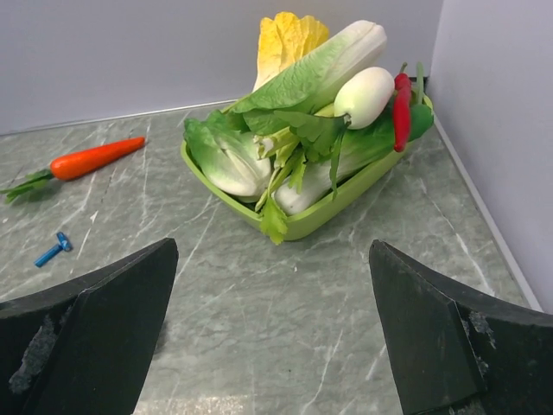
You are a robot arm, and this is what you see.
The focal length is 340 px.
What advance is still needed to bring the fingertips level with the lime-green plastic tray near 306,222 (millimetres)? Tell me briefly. About 174 millimeters.
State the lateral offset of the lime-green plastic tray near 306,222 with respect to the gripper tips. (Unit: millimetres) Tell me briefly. About 33 millimeters to the right.
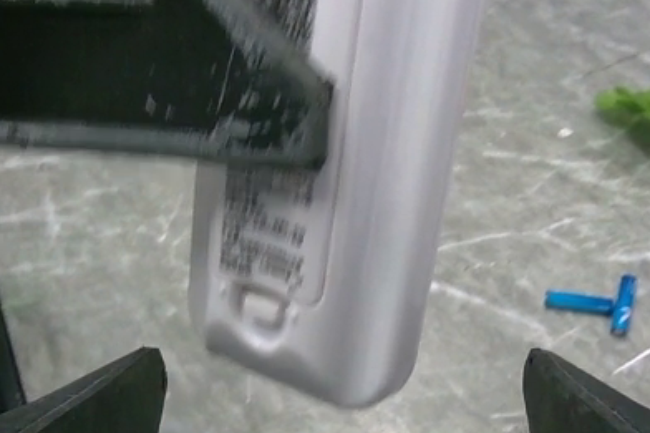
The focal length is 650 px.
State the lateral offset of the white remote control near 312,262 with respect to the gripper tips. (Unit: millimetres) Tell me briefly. About 3 millimeters to the left.
